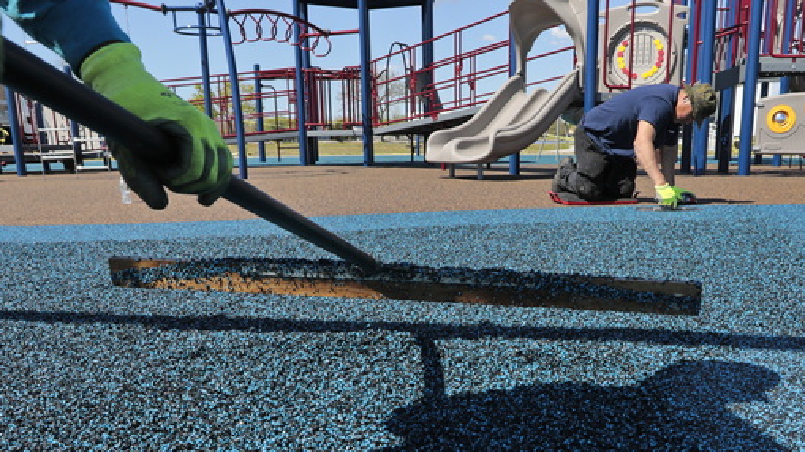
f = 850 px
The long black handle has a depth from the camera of 1.51 m.
